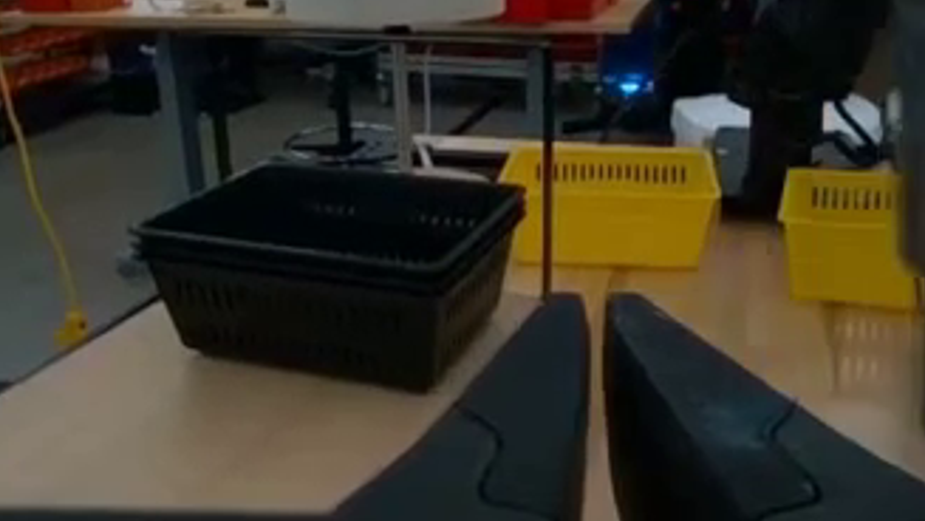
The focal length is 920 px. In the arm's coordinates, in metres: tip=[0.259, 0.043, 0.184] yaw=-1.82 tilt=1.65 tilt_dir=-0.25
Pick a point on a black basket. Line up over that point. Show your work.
Black basket: pixel (256, 261)
Spot straight below the gripper: below the image
Offset right in the image ≈ -0.148 m
Offset up in the image ≈ 0.340 m
Image right, in the arm's axes = (cos(yaw), sin(yaw)) = (cos(-1.82), sin(-1.82)) = (-0.247, -0.969)
Image up, in the arm's axes = (-sin(yaw), cos(yaw)) = (0.969, -0.247)
Move = offset right × image right + offset up × image up = -0.148 × (-0.247, -0.969) + 0.340 × (0.969, -0.247) = (0.366, 0.059) m
Target = tip + move = (0.259, 0.043) + (0.366, 0.059) = (0.625, 0.102) m
Distance to move = √(0.366² + 0.059²) = 0.371 m
Lined up to begin with (within 0.02 m)? 0.371 ≥ 0.02, so no
